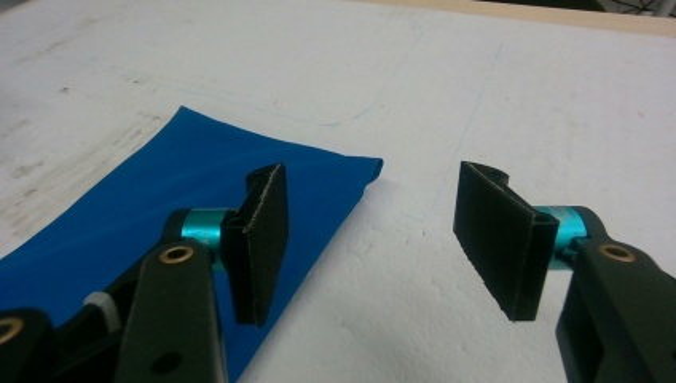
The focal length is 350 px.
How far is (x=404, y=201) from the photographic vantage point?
20.1 centimetres

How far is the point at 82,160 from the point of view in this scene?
0.262m

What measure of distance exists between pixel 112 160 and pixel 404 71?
0.784ft

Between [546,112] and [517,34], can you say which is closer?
[546,112]

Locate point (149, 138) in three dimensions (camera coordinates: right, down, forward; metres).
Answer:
(-0.148, -0.041, 0.270)

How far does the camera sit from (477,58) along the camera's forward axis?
11.31 inches

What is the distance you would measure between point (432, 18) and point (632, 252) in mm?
330

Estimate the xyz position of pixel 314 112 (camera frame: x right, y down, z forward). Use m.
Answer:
(-0.017, -0.060, 0.266)

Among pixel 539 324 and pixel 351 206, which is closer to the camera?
pixel 539 324

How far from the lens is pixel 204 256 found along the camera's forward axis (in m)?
0.070

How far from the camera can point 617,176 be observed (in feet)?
0.639

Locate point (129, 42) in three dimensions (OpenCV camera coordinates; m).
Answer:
(-0.238, -0.170, 0.394)

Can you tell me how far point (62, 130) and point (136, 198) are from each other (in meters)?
0.136

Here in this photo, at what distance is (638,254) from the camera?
0.068 metres

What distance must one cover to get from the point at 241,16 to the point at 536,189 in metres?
0.366

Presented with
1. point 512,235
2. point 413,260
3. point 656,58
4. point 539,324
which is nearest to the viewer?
point 512,235

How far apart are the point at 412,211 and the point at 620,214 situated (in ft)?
0.350

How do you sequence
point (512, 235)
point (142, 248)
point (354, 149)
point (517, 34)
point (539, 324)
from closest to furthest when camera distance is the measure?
point (512, 235) → point (539, 324) → point (142, 248) → point (354, 149) → point (517, 34)

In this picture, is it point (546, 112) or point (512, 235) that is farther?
point (546, 112)

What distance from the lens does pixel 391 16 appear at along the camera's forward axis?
35.6 centimetres

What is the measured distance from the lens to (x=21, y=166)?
267mm

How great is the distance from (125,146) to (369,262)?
21.4cm

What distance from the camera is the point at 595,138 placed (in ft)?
0.705
